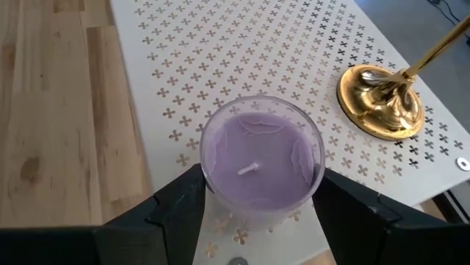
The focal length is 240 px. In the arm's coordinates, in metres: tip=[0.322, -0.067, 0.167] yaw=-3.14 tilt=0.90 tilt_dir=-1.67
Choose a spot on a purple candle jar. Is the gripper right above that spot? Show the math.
Purple candle jar: pixel (261, 151)
Where the gripper would land: (262, 173)
Offset right in the picture ≈ -0.002 m
Offset up in the picture ≈ 0.006 m
Picture right, in the arm's axes = (cos(yaw), sin(yaw)) = (cos(-3.14), sin(-3.14)) = (-1.000, -0.002)
Picture up, in the arm's axes = (-sin(yaw), cos(yaw)) = (0.002, -1.000)
Move = offset right · picture right + offset up · picture up = -0.002 · (-1.000, -0.002) + 0.006 · (0.002, -1.000) = (0.002, -0.006) m
New position = tip + move = (0.322, -0.067) + (0.002, -0.006) = (0.324, -0.073) m
Length of the move = √(0.002² + (-0.006)²) = 0.006 m
Lined up (within 0.02 m)? 0.006 < 0.02, so yes
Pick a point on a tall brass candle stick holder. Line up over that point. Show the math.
Tall brass candle stick holder: pixel (379, 99)
Where the gripper would land: (262, 173)
Offset right in the picture ≈ 0.090 m
Offset up in the picture ≈ 0.065 m
Picture right, in the arm's axes = (cos(yaw), sin(yaw)) = (cos(-3.14), sin(-3.14)) = (-1.000, -0.002)
Picture up, in the arm's axes = (-sin(yaw), cos(yaw)) = (0.002, -1.000)
Move = offset right · picture right + offset up · picture up = 0.090 · (-1.000, -0.002) + 0.065 · (0.002, -1.000) = (-0.090, -0.065) m
New position = tip + move = (0.322, -0.067) + (-0.090, -0.065) = (0.232, -0.132) m
Length of the move = √((-0.090)² + (-0.065)²) = 0.111 m
Lined up before the move (within 0.02 m)? 0.111 ≥ 0.02, so no
